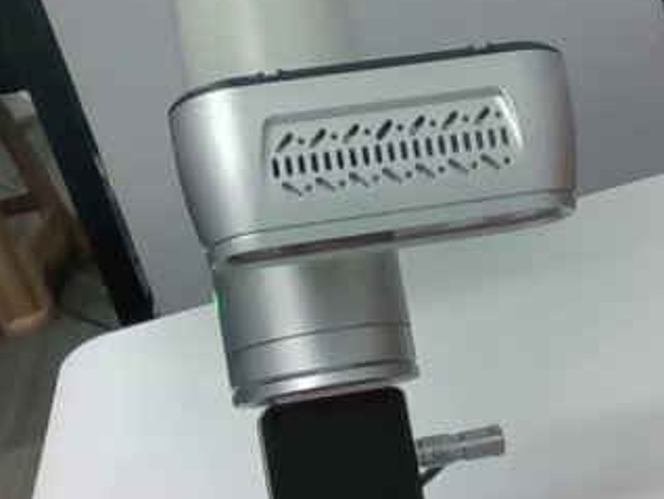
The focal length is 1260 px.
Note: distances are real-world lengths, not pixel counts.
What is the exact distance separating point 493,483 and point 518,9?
1.238 feet

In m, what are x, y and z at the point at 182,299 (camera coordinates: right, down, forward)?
(-0.104, 0.035, 0.880)

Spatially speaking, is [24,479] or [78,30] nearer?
[78,30]

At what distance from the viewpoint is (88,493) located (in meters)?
0.624

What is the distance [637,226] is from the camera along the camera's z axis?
704mm

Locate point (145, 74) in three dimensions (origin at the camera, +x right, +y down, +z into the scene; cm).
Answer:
(-11.9, -11.2, 80.4)

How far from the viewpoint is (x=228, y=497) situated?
0.590 meters

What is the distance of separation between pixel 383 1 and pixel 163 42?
0.466 ft

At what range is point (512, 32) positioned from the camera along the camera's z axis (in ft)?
2.718

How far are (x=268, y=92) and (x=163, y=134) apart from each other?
1.584 feet

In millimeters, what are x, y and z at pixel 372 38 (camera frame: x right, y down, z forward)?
(26, -137, 821)

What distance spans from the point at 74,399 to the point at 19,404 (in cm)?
153.9

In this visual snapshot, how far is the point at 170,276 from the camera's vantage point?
0.871 meters

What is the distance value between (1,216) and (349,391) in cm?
214.4

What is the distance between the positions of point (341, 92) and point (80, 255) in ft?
7.817

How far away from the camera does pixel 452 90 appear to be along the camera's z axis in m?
0.356

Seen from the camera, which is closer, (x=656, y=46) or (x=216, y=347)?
(x=216, y=347)

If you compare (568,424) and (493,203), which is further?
(568,424)

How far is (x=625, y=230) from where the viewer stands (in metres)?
0.703

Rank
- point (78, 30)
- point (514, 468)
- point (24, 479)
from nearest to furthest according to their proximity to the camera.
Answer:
point (514, 468) < point (78, 30) < point (24, 479)

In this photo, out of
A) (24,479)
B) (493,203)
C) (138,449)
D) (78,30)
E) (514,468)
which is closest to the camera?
(493,203)

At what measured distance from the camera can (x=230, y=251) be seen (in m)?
0.353

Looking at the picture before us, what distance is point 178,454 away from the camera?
63.4cm
